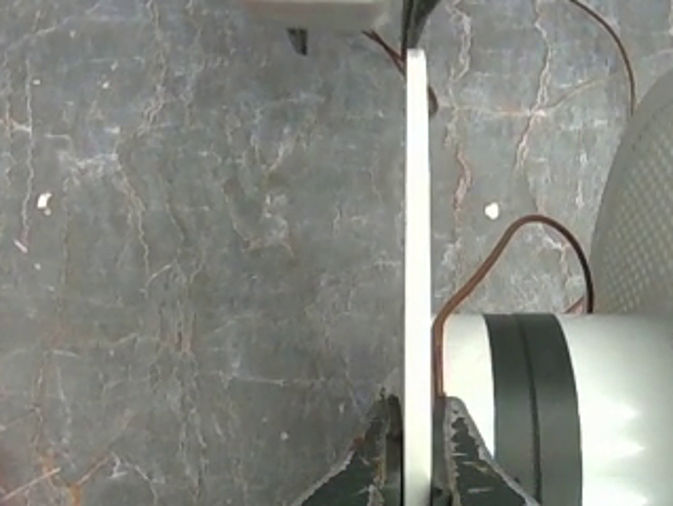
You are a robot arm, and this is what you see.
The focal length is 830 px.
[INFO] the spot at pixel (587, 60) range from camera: 40 centimeters
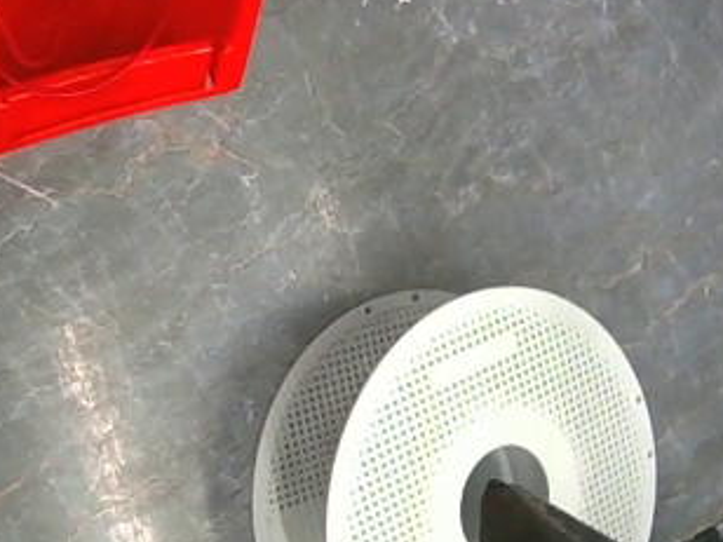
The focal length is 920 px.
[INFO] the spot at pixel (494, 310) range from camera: 42 centimeters
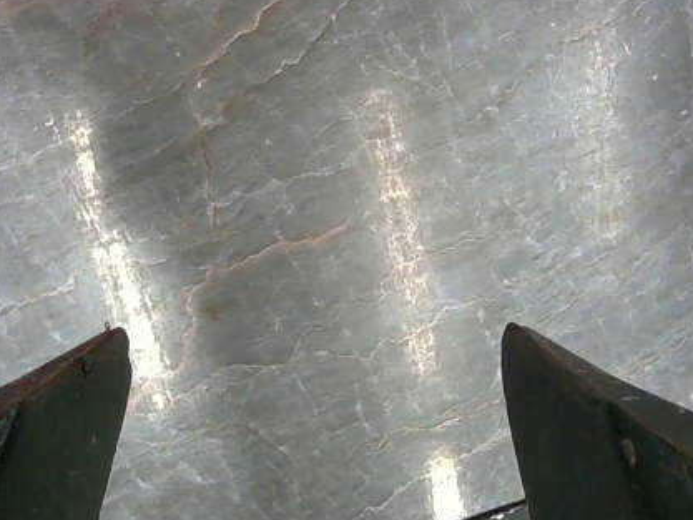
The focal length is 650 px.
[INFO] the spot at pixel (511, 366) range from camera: 14 centimeters
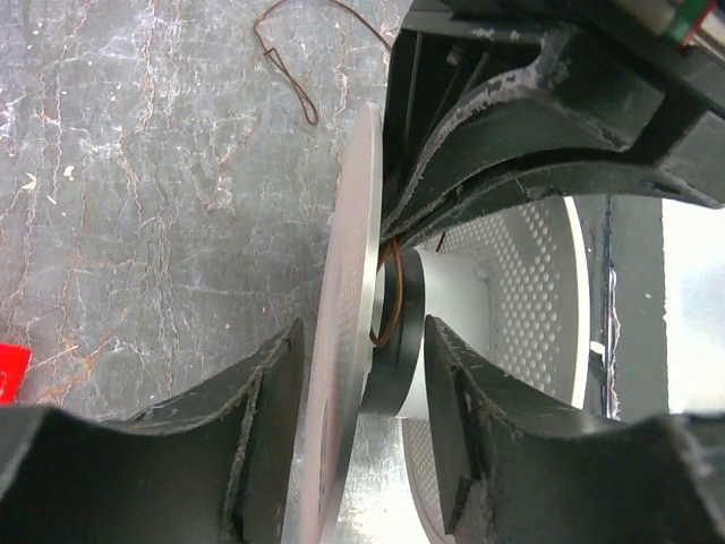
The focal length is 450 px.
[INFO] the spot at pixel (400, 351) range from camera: 17 centimeters
